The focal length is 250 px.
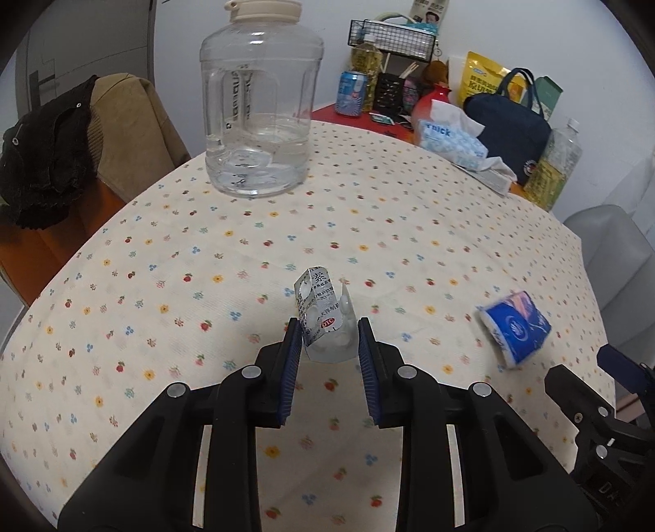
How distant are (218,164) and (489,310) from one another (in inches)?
11.30

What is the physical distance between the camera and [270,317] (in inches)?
6.41

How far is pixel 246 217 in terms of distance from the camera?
0.748ft

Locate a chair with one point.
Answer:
(89, 217)

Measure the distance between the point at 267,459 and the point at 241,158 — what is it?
0.248 meters

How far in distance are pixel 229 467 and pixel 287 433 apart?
88mm

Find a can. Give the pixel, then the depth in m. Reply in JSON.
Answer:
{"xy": [351, 92], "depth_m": 0.478}

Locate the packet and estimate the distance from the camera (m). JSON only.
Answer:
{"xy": [516, 327], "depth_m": 0.157}

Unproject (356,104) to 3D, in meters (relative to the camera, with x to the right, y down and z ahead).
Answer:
(0.069, -0.368, 0.502)

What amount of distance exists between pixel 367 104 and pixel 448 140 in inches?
12.18

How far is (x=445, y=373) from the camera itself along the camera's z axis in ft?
0.490

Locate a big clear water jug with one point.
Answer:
(258,102)

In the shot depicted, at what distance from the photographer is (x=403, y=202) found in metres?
0.282

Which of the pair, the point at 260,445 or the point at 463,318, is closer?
the point at 260,445

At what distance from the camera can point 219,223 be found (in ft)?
0.710

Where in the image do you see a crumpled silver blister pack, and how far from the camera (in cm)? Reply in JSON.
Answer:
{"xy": [317, 314], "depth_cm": 11.0}

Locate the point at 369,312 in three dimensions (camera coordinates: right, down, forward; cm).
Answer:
(3.0, 3.6, 17.7)

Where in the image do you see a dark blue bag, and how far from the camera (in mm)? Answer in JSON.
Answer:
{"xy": [512, 122], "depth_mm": 386}

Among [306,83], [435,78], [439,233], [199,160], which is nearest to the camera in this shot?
[306,83]

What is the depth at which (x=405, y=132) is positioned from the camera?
1.695 feet

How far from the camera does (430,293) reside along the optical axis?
197 mm

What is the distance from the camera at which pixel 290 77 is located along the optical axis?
0.585 feet

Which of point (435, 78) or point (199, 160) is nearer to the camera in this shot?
point (199, 160)
